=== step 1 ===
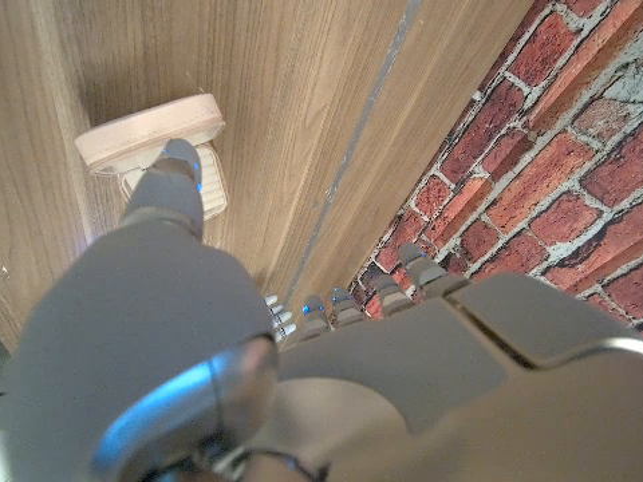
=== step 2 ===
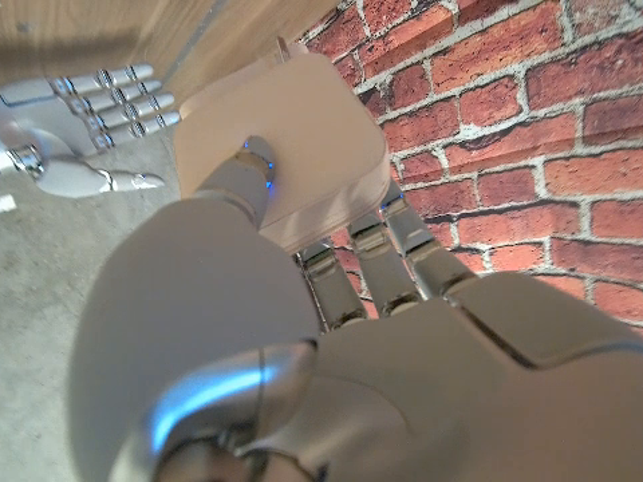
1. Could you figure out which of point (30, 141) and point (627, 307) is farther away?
point (627, 307)
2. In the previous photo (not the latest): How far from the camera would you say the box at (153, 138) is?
about 19.7 centimeters
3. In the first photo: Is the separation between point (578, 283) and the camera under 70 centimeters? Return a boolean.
true
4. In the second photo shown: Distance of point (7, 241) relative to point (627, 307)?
about 120.5 centimeters
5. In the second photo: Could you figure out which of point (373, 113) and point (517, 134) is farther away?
point (373, 113)
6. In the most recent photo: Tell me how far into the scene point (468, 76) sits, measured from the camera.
about 50.0 centimeters
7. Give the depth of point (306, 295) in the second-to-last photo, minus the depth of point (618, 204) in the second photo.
35.1 centimeters
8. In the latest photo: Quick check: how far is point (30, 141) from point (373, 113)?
about 54.9 centimeters
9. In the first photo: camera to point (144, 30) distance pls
about 23.4 centimeters
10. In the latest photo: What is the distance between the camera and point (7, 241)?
about 64.2 centimeters
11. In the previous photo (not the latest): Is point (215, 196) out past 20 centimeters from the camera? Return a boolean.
true
